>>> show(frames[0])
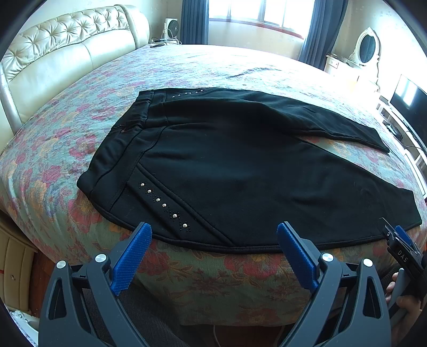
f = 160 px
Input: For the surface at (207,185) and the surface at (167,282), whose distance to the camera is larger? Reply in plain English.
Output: In terms of distance to the camera, between the surface at (207,185) and the surface at (167,282) the larger belongs to the surface at (207,185).
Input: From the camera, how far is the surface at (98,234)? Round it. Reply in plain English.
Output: The estimated depth of the surface at (98,234) from the camera is 6 inches.
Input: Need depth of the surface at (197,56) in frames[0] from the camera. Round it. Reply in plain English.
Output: From the lens, the surface at (197,56) in frames[0] is about 28 inches away.
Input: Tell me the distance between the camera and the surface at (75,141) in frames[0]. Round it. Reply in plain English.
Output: The camera sees the surface at (75,141) in frames[0] at a depth of 10 inches.
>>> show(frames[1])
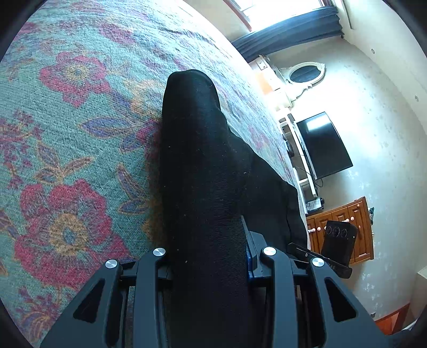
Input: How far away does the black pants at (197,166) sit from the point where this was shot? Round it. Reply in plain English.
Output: From the viewpoint of this photo, the black pants at (197,166) are 4 inches away.
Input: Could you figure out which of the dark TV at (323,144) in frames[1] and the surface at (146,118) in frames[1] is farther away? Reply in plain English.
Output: Comparing the dark TV at (323,144) in frames[1] with the surface at (146,118) in frames[1], the object at greater depth is the dark TV at (323,144) in frames[1].
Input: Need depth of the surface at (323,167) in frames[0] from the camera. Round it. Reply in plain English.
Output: By my estimate, the surface at (323,167) in frames[0] is 9 inches from the camera.
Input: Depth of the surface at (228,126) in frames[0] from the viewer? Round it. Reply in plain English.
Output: The photo places the surface at (228,126) in frames[0] at a depth of 11 inches.
